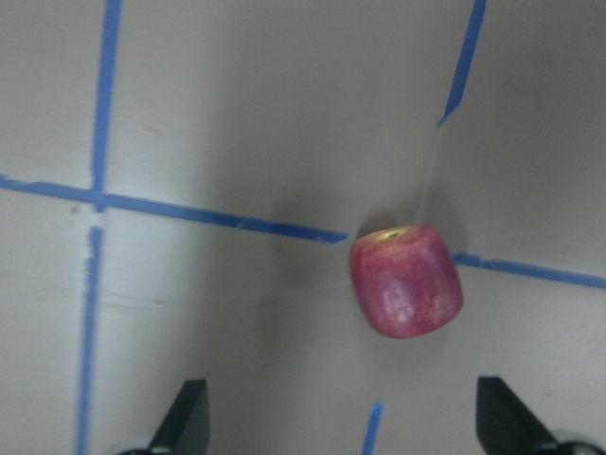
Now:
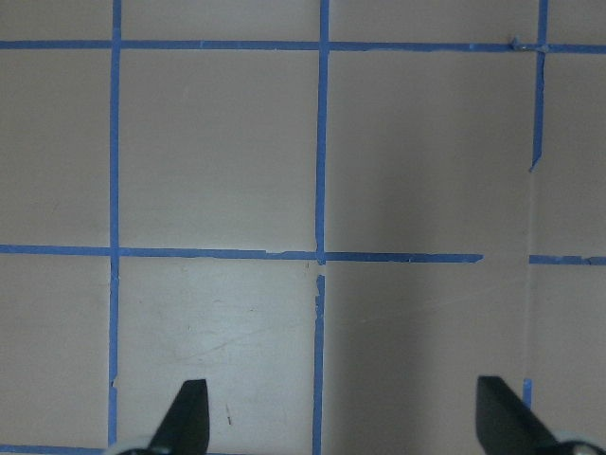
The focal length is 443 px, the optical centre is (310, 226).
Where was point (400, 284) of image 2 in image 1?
[220, 258]
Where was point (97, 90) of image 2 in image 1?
out of view
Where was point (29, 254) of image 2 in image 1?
out of view
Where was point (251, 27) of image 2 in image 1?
out of view
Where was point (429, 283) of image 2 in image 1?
[263, 263]
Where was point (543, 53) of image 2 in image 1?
out of view
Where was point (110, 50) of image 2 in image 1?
out of view
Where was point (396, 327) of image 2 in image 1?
[208, 316]
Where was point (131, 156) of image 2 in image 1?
out of view
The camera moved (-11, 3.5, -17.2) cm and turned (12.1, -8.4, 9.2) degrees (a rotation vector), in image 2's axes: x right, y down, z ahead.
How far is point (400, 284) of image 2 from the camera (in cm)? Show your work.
Match in image 1: (220, 258)
Lens distortion: small
Corrected for the turn = (220, 258) rotated by (-12.1, 8.4, -9.2) degrees = (298, 363)
Parallax in x = 298 − 400 = -102 px
Pixels from centre = 298 − 310 = -12 px
Depth = (focal length × move right − pixels from centre × move ahead) ÷ parallax = (443 × (-11) − (-12) × (-17.2)) ÷ (-102) = (-4873 − 206.4) ÷ (-102) = -5079.4 ÷ (-102) = 49.8 cm
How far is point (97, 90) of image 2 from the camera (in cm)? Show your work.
Match in image 1: out of view, so can't triangulate
Depth ≈ 48.9 cm
